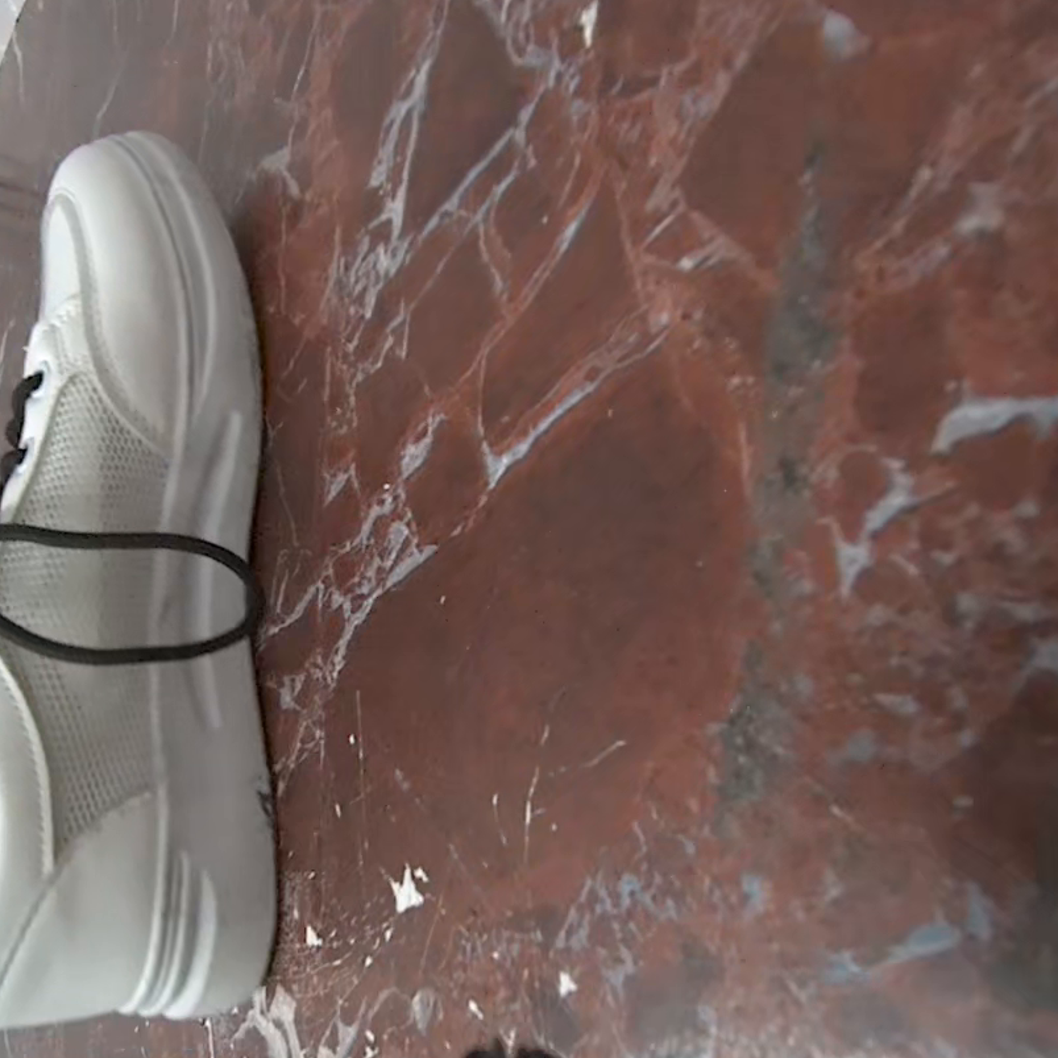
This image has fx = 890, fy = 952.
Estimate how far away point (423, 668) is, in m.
0.20
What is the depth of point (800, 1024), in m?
0.12
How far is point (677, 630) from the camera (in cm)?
14.0
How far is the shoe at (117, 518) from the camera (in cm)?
22.7
